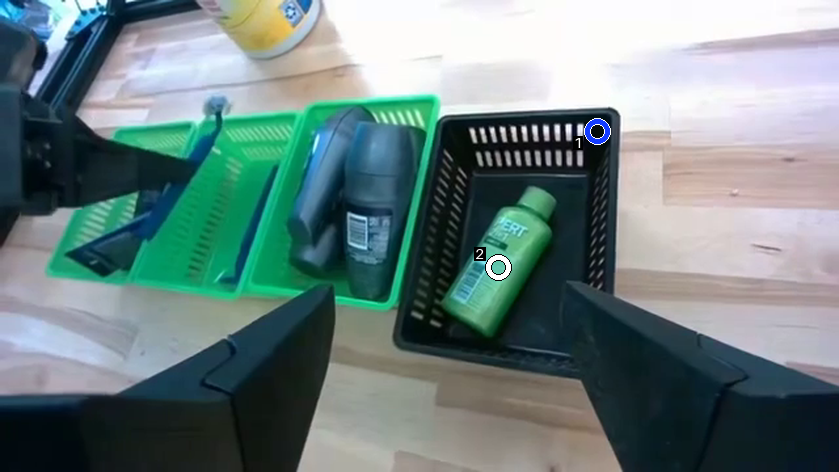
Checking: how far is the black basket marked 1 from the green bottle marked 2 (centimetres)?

10.2 cm

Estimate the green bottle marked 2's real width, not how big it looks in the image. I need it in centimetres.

3.6 cm

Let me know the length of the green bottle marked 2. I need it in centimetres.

9.8 cm

